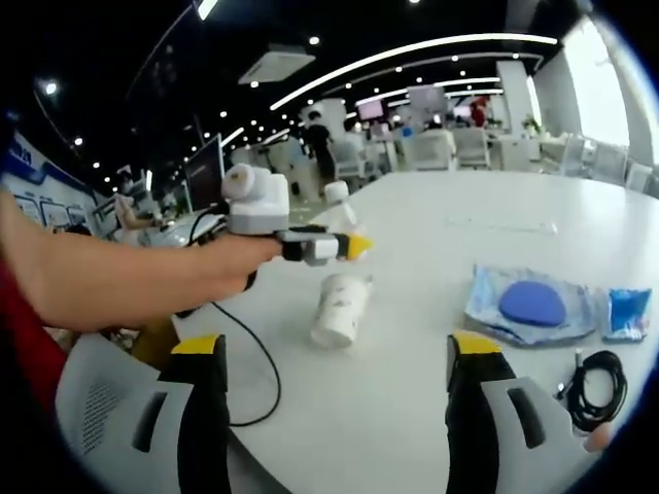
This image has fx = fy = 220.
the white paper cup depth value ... 10.1 inches
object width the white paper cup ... 2.2 inches
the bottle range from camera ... 12.3 inches
